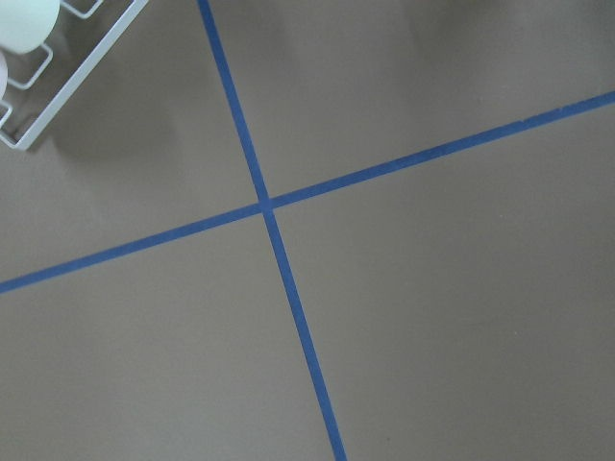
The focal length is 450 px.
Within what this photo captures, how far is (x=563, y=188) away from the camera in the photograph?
1.233ft

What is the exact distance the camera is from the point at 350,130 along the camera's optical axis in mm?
391

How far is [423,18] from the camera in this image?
1.270 ft

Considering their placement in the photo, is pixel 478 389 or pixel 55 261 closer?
pixel 478 389

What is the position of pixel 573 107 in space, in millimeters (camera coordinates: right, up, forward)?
(224, 107, 376)

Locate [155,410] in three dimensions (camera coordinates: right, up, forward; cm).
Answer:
(-13.7, -15.9, 40.1)

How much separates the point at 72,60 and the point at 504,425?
1.642ft

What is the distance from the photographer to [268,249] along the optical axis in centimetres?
39.5

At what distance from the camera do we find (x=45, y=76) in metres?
0.411

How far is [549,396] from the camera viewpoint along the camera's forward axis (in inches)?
14.74

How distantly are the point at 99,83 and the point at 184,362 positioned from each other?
26.6 centimetres

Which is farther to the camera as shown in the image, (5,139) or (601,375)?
(5,139)

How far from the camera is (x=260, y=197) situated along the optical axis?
0.396 meters

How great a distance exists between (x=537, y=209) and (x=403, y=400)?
0.652ft

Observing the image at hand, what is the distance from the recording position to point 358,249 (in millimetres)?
389

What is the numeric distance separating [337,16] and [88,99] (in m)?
0.237

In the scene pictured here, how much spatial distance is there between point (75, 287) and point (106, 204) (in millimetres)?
82

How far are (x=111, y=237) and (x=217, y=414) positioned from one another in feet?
0.608

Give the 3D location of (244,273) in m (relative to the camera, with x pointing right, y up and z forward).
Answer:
(-0.056, -0.036, 0.396)

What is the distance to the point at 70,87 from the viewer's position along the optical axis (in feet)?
1.326
